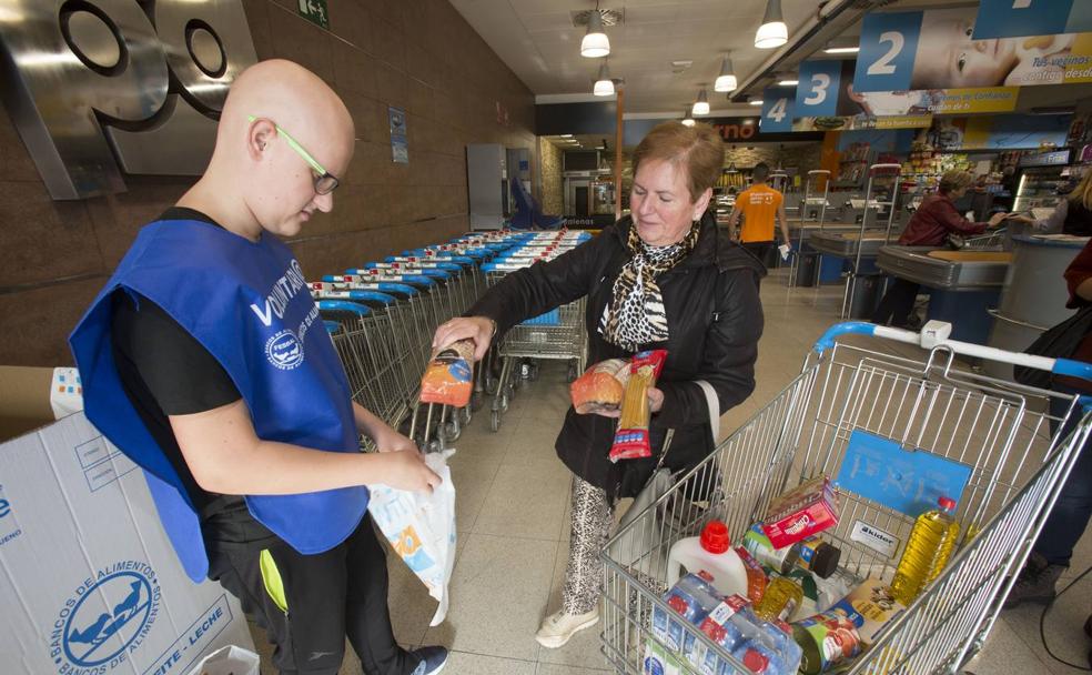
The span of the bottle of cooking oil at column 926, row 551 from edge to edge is 9.0 cm.
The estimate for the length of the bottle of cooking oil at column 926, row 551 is 22.7 cm.
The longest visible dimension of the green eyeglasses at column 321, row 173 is 17.7 cm.
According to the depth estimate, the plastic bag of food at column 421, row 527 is 122.3 cm from the camera.
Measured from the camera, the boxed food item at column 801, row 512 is 115.9 cm away.
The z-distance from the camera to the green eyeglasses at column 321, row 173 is 91.3 cm.
